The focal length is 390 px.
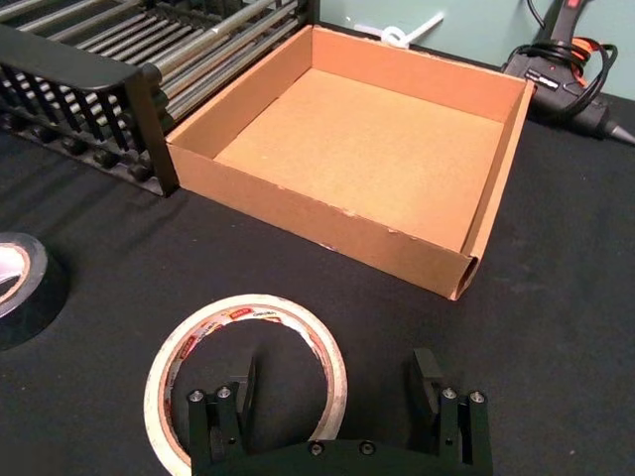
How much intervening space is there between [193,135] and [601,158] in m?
0.310

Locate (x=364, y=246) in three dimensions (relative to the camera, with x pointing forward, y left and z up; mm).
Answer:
(224, -25, -1)

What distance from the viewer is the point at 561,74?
0.311m

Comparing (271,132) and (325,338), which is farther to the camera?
(271,132)

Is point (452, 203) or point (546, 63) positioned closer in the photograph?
point (452, 203)

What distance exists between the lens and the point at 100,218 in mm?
255

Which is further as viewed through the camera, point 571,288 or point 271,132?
point 271,132

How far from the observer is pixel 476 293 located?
22.4 cm

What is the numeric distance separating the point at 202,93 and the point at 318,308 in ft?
0.557

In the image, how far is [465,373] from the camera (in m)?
0.194

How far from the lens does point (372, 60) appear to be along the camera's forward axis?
35.1 cm

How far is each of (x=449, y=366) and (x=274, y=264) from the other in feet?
0.367

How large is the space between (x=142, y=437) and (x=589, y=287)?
0.252m

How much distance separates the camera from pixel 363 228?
0.699 feet

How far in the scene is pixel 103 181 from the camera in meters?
0.277

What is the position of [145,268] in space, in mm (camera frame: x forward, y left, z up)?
(230, 103, -14)

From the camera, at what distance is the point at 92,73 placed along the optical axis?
0.200 m

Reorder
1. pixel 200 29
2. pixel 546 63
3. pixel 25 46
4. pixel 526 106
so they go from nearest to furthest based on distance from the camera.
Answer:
pixel 25 46, pixel 526 106, pixel 546 63, pixel 200 29

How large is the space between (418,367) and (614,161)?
0.848 feet

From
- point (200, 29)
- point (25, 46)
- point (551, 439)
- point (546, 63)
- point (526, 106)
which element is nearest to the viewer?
point (551, 439)

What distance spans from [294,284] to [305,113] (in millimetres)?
173

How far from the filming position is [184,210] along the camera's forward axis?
260mm

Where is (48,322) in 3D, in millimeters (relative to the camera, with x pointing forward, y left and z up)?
(205, 144, -42)
